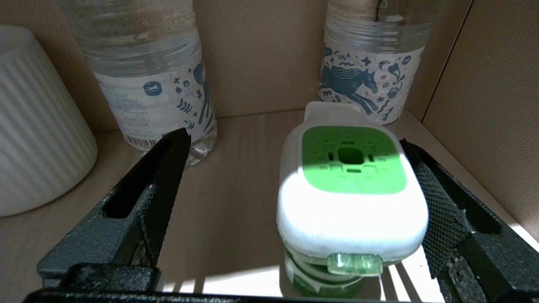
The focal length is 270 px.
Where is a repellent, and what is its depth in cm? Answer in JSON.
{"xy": [352, 201], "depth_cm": 8.2}
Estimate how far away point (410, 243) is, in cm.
8.0
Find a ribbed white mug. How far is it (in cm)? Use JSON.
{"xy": [37, 135], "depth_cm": 16.1}
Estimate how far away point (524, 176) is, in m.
0.162
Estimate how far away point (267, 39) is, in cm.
20.4
